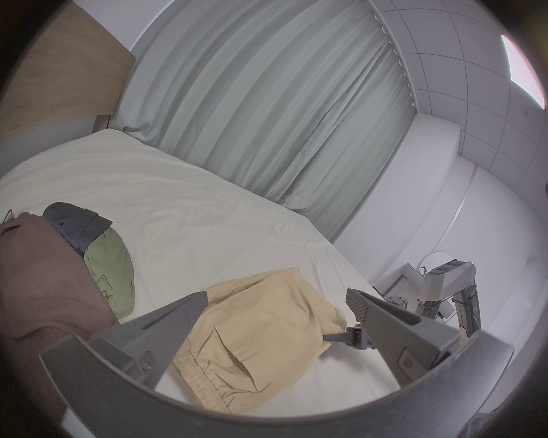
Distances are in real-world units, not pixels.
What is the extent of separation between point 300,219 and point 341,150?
0.829 metres

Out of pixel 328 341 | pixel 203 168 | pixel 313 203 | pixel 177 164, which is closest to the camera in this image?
pixel 328 341

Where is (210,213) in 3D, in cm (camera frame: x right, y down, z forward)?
(-24.4, -2.4, 54.3)

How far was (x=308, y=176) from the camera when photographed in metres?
1.406

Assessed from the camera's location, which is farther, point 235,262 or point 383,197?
point 383,197

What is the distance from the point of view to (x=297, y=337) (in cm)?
26.7

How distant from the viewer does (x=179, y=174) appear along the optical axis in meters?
0.662

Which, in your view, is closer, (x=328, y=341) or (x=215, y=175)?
(x=328, y=341)

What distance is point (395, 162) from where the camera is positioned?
5.666ft

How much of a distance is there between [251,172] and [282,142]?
360 millimetres

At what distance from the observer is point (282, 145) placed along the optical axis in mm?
1154

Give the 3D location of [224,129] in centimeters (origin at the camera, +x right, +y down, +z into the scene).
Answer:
(-34.8, -63.6, 92.3)

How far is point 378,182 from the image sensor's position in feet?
6.084

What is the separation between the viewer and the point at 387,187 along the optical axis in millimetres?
1774

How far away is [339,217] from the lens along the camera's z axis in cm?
192.0

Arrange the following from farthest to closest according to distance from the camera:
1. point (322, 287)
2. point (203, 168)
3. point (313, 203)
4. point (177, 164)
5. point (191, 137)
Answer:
point (313, 203) > point (203, 168) > point (191, 137) > point (177, 164) > point (322, 287)

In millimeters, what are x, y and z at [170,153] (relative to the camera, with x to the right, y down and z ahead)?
(-715, -462, 850)

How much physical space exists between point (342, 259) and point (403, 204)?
1.428m

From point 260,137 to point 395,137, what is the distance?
1952 millimetres

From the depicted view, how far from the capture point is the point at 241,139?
0.998m

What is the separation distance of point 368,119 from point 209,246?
1890mm

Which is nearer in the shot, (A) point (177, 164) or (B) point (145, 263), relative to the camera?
(B) point (145, 263)

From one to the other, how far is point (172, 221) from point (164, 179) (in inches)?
11.22
